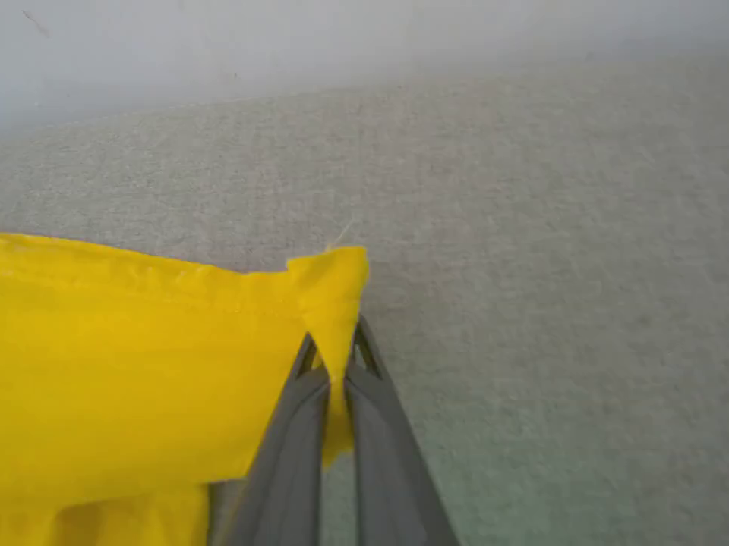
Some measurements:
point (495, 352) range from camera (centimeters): 12
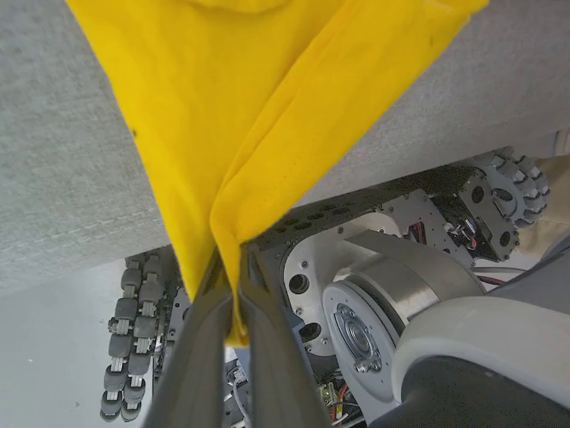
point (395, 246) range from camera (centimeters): 32
